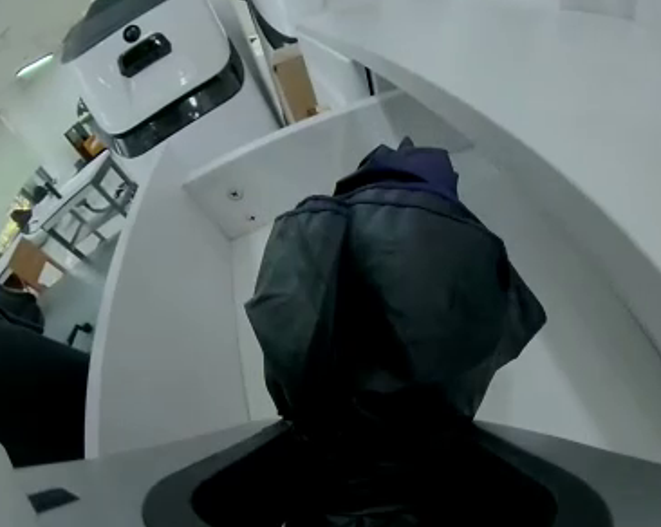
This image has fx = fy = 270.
Question: Measure the surface at (230, 318) to the surface at (575, 251), straight line. Give it in centimeters.
Answer: About 29.3 centimeters, straight-line.

Question: The open white drawer @ (602, 361) — depth, in centimeters?
Answer: Depth: 12.3 centimeters.

Question: Distance from camera to the surface at (428, 199): does it exceed 19 centimeters? (Y/N)
Answer: N

Question: How far does the surface at (575, 251) lie from the point of view of this shot, in centimeters?
Answer: It's about 16.9 centimeters away.

Question: Which one is deeper in the image, the surface at (528, 237) or the surface at (421, 356)?
Answer: The surface at (528, 237) is the more distant one.

Question: Tell me the distance between the camera and the folded black umbrella @ (387, 307). Give it in centimeters.
Answer: It's about 8.2 centimeters away.

